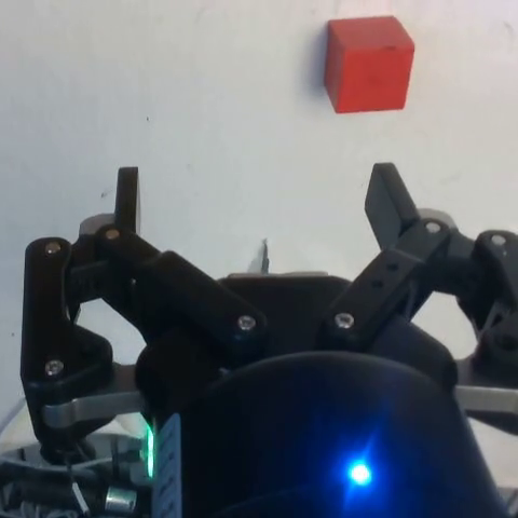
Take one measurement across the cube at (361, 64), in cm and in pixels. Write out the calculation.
Actual size ≈ 6.3 cm
Endpoints: (325, 64), (412, 64)
Size in the image = 412 - 325 = 87 px
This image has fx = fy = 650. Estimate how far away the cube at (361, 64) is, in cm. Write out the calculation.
Depth = focal length * actual size / size in the image = 650 * 6.3 / 87 = 47.1 cm
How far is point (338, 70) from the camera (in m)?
0.461
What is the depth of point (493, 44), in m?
0.492
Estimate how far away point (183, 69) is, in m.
0.502
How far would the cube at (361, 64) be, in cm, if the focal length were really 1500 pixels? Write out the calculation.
Depth = focal length * actual size / size in the image = 1500 * 6.3 / 87 = 108.6 cm
